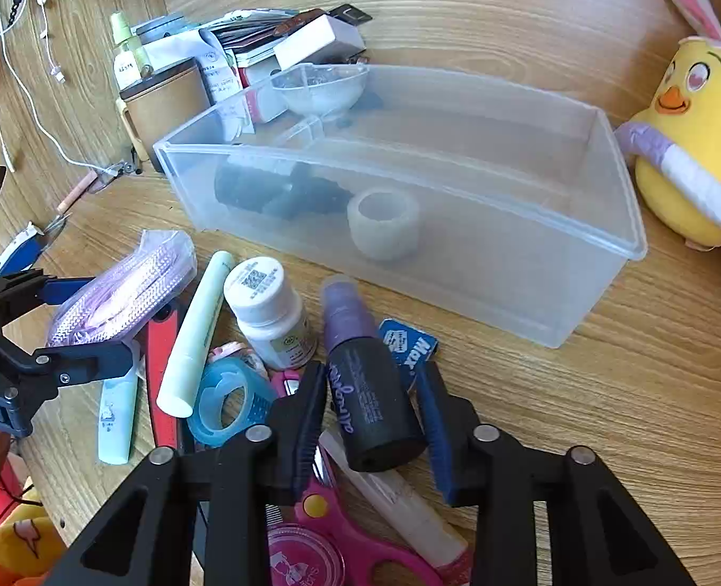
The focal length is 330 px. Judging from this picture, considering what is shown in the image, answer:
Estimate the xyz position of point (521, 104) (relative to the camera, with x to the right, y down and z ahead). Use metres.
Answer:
(0.114, -0.135, 0.186)

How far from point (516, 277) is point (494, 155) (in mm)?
160

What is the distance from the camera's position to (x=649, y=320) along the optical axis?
13.6 cm

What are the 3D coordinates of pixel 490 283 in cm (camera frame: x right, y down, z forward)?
(5.4, -0.4, 12.9)

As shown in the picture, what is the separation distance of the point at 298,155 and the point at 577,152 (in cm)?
20.1

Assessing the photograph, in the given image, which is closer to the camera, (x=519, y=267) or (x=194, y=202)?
(x=519, y=267)

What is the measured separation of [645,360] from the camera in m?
0.123

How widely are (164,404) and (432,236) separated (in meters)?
0.127

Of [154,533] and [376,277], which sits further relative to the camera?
[376,277]

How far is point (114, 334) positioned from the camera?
0.125 m

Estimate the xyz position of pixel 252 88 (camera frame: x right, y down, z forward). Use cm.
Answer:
(-8.6, -16.0, 21.2)

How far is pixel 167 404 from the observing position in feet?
0.354

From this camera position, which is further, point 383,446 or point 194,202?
point 194,202

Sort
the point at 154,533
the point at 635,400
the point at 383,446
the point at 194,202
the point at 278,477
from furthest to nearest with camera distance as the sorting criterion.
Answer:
1. the point at 194,202
2. the point at 635,400
3. the point at 383,446
4. the point at 278,477
5. the point at 154,533

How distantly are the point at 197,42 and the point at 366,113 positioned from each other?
20.0 cm

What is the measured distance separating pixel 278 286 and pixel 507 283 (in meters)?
0.090

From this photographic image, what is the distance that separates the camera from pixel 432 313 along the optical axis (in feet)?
0.528

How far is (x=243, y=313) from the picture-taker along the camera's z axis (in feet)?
0.381

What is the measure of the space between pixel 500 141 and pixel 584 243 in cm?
16.9

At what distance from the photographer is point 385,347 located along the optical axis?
117 mm

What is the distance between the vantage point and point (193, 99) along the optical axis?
0.262 metres

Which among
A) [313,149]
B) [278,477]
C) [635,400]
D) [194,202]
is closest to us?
[278,477]

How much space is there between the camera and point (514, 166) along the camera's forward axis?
22.8 centimetres
